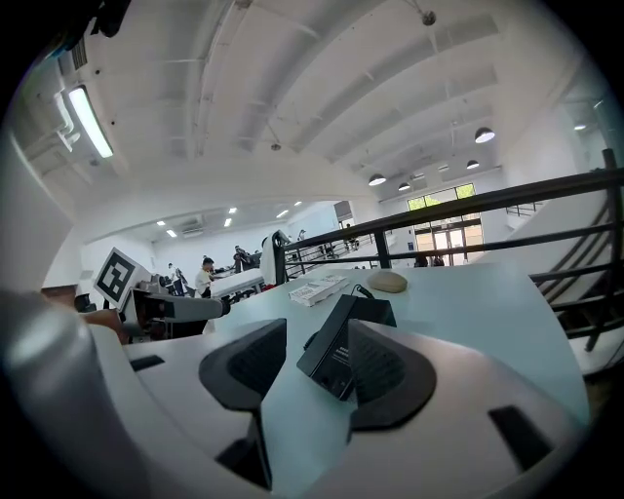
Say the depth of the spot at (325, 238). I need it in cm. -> About 118.9 cm.
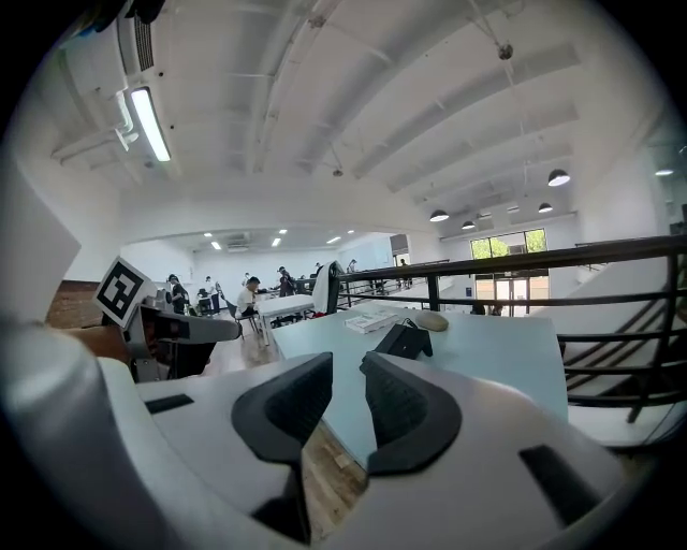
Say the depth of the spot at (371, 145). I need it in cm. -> About 305.7 cm.
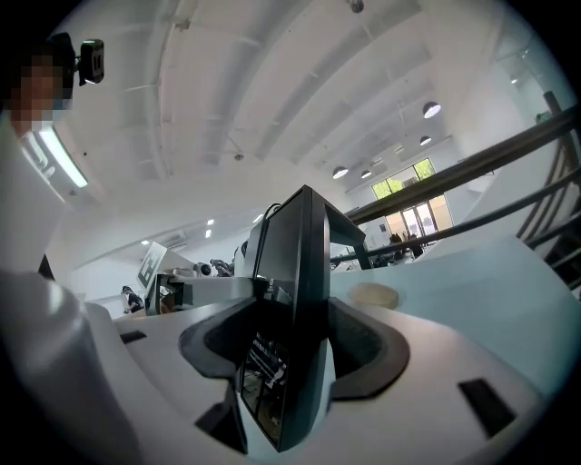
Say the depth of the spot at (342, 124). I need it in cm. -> About 341.5 cm.
